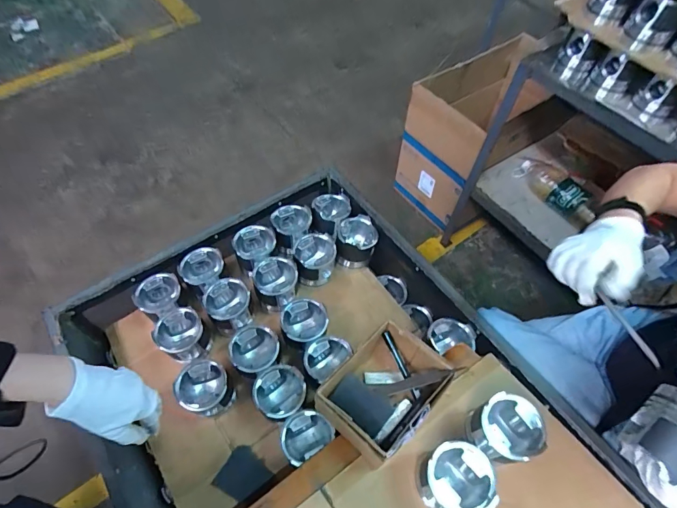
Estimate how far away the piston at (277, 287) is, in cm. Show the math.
Endpoints: (274, 256), (274, 312)
True span ~ 12.7 cm
Span in pixels = 312 - 256 = 56 px
Focal length ~ 390 px
Depth = focal length * true span / span in pixels = 390 * 12.7 / 56 = 88.4 cm
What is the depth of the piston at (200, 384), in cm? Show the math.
Endpoints: (172, 388), (233, 388)
True span ~ 12.2 cm
Span in pixels = 233 - 172 = 61 px
Depth = focal length * true span / span in pixels = 390 * 12.2 / 61 = 78.0 cm
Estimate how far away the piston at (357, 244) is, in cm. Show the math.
Endpoints: (357, 214), (357, 268)
True span ~ 13.0 cm
Span in pixels = 268 - 214 = 54 px
Depth = focal length * true span / span in pixels = 390 * 13.0 / 54 = 93.9 cm
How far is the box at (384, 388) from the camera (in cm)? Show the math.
Endpoints: (427, 346), (342, 436)
True span ~ 21.7 cm
Span in pixels = sqrt((427 - 342)**2 + (436 - 346)**2) = 124 px
Depth = focal length * true span / span in pixels = 390 * 21.7 / 124 = 68.2 cm
